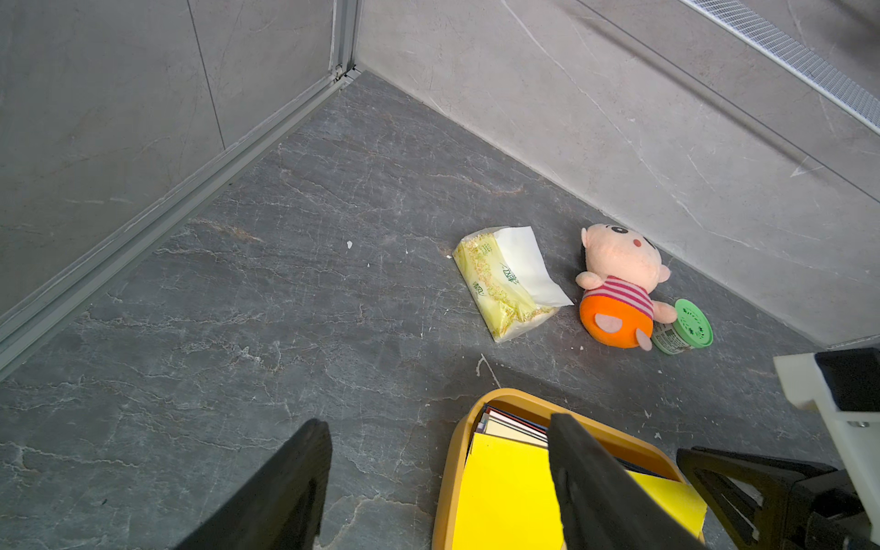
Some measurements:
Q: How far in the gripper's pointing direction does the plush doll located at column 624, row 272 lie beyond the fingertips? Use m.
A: 0.304m
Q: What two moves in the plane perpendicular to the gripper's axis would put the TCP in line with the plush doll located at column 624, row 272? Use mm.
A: 251mm right and 110mm down
